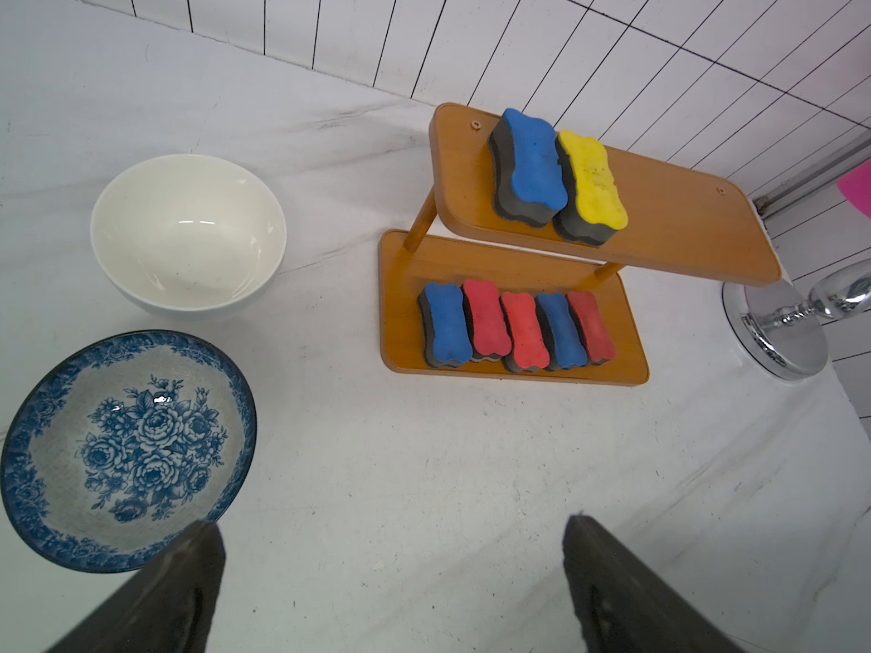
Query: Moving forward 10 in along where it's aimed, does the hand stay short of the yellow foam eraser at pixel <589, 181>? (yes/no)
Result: no
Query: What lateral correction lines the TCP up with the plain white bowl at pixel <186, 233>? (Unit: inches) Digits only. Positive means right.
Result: -6.2
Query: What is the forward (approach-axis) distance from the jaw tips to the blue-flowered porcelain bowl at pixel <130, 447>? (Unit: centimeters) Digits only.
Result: 11.6
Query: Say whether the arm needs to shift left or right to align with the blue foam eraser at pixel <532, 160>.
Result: right
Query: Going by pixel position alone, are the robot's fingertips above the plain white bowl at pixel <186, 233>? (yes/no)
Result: no
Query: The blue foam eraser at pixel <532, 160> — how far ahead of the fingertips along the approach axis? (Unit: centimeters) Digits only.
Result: 17.5
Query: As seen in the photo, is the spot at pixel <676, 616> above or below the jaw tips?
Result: below
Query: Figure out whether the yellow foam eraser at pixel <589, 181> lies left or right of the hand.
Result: right
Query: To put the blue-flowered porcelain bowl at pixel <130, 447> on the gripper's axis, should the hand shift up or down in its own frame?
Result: down
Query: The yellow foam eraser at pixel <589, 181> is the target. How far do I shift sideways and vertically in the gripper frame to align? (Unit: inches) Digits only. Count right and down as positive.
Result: (5.0, -2.2)
